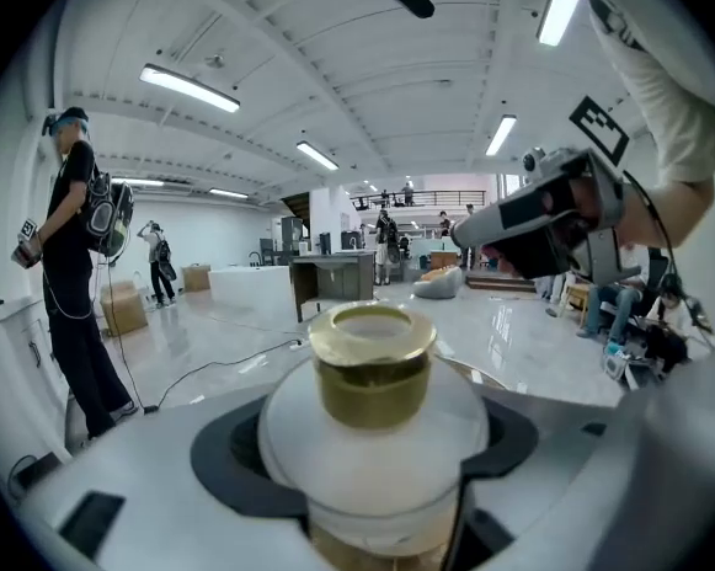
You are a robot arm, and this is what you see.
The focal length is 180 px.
Does pixel (538, 325) fall at a range of less than 0.7m from the camera? Return JSON. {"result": false}
Does pixel (406, 164) fall at a range of less than 2m from the camera? Return JSON. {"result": false}
Does pixel (491, 159) fall at a range of less than 1.5m from the camera? Return JSON. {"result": false}
Does pixel (311, 138) fall at a range of less than 4.3m from the camera? Return JSON. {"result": true}
